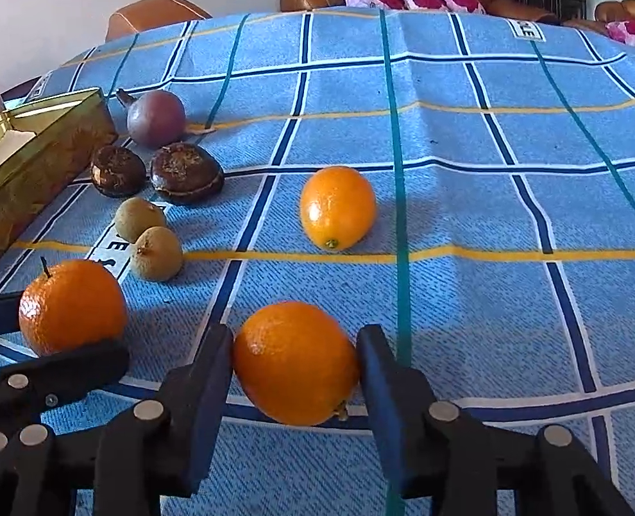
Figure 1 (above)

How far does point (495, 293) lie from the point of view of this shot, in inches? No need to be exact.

~6 inches

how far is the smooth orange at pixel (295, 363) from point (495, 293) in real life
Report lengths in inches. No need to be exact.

~4 inches

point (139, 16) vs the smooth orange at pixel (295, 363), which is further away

point (139, 16)

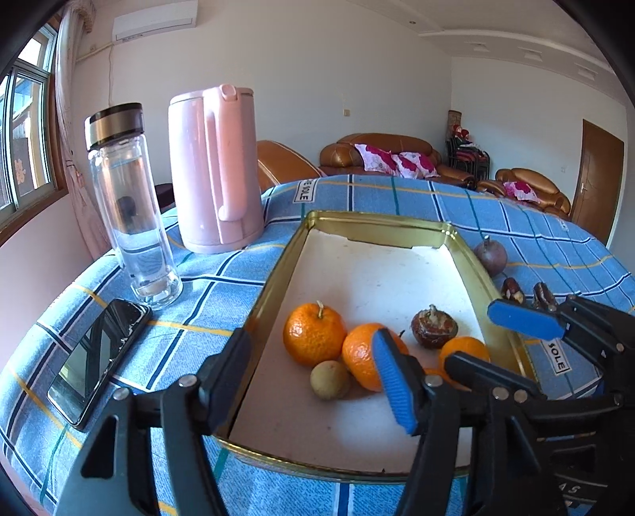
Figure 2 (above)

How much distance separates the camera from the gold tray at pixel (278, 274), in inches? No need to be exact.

~8 inches

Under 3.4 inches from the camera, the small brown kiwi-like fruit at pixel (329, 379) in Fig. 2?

no

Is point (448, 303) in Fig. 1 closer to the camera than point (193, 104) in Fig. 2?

yes

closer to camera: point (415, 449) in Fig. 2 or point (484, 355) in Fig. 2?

point (415, 449) in Fig. 2

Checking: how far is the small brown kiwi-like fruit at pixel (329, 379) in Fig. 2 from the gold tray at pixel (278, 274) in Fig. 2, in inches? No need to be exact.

~4 inches

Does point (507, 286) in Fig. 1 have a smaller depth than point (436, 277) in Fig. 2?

yes

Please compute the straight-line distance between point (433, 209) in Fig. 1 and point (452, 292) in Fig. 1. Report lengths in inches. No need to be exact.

~2 inches

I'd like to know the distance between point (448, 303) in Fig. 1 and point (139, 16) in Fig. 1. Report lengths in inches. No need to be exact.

~59 inches

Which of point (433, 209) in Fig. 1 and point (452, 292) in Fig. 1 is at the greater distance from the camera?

point (433, 209) in Fig. 1

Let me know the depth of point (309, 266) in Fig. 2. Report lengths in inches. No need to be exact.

~11 inches

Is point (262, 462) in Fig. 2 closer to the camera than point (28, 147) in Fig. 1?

yes

